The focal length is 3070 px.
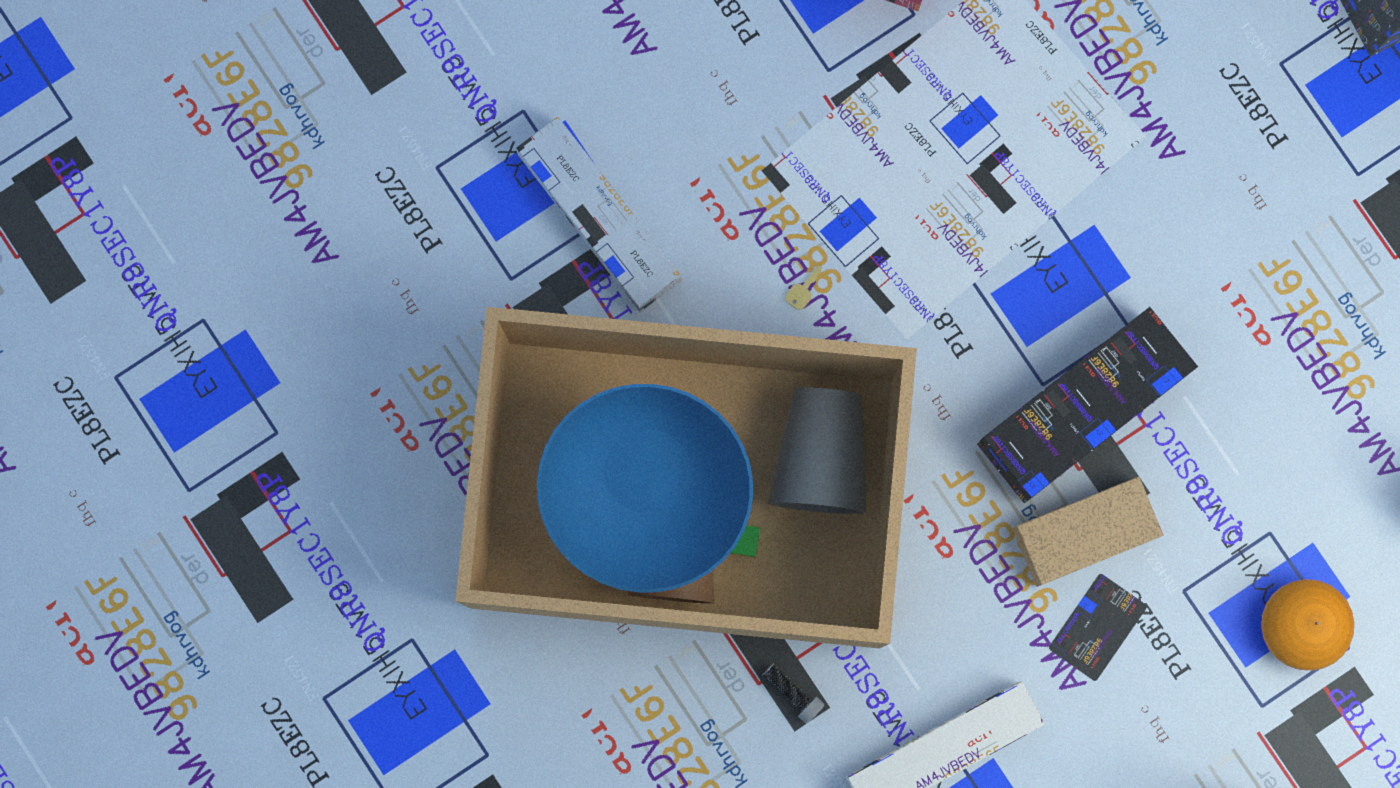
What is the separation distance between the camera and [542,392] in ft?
9.378

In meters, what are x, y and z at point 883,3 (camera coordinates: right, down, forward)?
(0.173, -0.369, 2.900)

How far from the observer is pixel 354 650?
2836mm

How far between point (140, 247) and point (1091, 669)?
0.970m

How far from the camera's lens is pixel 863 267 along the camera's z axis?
2873 millimetres

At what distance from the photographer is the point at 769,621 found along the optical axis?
2.668 meters

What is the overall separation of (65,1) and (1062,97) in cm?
94.6

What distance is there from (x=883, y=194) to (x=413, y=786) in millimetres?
703

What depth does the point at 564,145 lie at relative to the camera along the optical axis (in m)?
2.848

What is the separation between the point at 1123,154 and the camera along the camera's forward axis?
2883mm

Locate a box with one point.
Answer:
(954, 743)

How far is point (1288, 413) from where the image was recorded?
285.7 centimetres

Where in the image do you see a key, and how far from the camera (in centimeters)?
(802, 291), 286.7 centimeters

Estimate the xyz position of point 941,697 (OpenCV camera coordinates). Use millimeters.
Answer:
(223, 280, 2830)

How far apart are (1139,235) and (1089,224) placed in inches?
1.88

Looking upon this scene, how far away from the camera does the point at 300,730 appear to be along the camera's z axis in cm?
282.9
